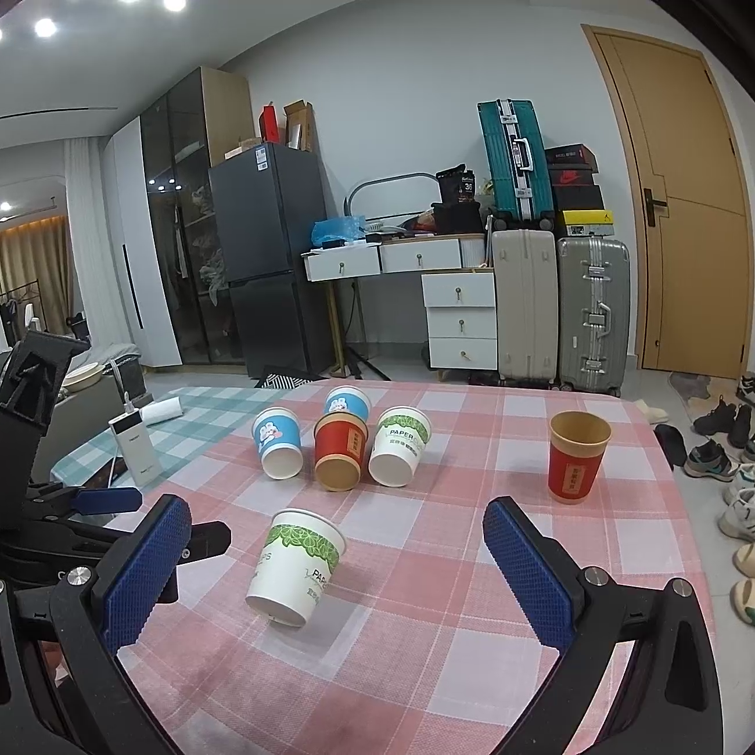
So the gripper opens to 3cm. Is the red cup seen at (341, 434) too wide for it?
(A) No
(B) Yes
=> (B) Yes
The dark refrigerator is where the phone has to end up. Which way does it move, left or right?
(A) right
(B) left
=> (A) right
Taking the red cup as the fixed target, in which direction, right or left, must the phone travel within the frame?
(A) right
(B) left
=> (A) right
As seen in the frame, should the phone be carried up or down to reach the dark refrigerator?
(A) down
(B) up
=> (B) up
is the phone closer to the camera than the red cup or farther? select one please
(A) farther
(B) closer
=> (A) farther
